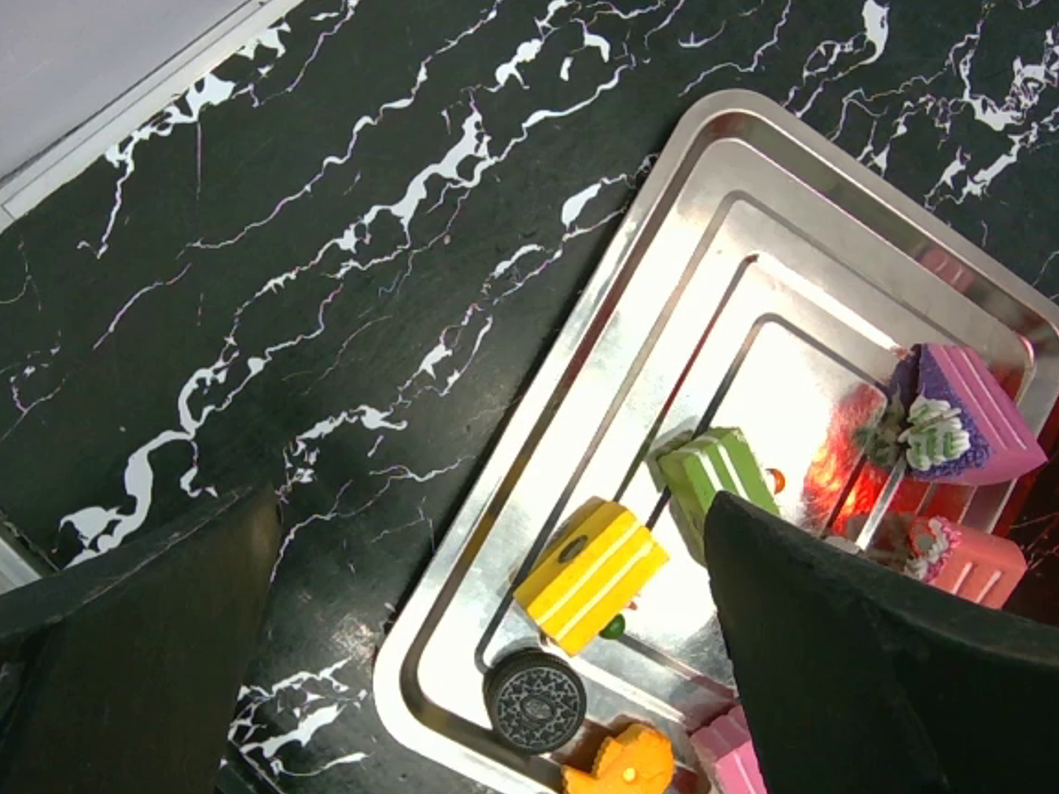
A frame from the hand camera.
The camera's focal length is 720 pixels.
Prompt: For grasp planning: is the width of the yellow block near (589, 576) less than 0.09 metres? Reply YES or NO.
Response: YES

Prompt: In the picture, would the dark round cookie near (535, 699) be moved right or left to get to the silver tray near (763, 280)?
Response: right

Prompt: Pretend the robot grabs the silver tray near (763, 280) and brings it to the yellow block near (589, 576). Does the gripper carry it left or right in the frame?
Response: left

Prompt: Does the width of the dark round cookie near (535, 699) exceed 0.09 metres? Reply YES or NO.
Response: NO

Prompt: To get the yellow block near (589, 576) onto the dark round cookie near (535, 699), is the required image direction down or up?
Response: down

